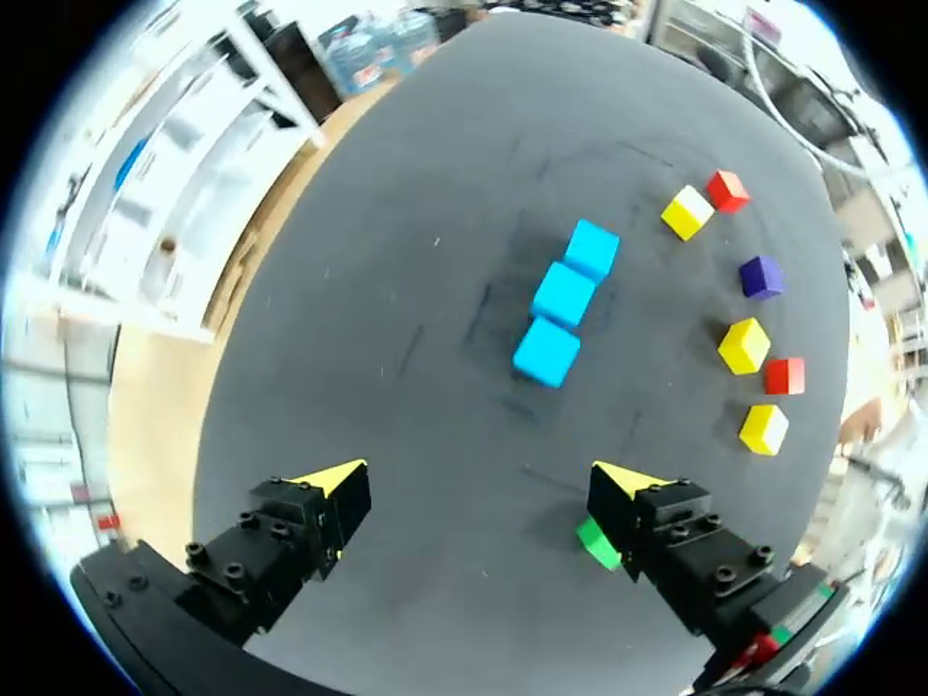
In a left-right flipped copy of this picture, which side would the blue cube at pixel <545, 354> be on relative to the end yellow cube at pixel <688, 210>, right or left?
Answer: Right.
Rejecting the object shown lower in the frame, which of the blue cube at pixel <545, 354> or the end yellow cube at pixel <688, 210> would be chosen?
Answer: The end yellow cube.
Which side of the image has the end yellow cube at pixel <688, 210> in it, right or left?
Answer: Right.
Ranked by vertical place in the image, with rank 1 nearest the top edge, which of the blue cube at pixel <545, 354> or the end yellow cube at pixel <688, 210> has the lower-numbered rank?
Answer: The end yellow cube.
